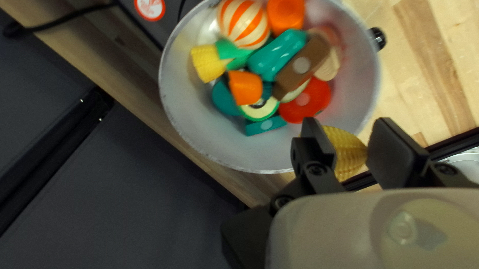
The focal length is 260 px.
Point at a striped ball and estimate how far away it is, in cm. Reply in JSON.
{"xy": [244, 23], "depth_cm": 23.0}
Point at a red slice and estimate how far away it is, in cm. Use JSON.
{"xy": [308, 102], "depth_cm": 28.5}
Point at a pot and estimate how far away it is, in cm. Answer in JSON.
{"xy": [200, 127], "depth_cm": 28.7}
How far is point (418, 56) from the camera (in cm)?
35.9
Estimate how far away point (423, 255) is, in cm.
6.1
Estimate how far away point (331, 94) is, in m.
0.283
